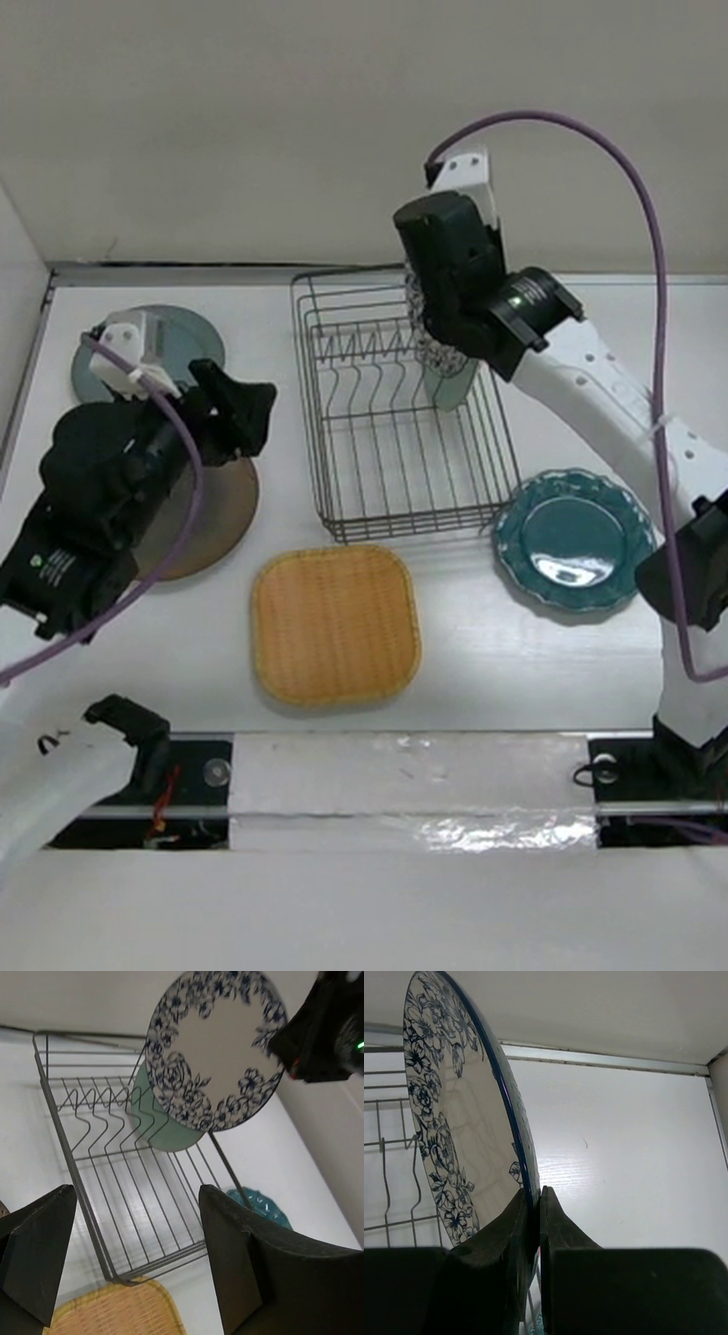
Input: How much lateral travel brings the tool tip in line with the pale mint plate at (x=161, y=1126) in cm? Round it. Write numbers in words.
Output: Right three centimetres.
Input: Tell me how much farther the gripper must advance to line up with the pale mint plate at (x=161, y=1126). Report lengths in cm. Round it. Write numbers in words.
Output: Twenty-eight centimetres.
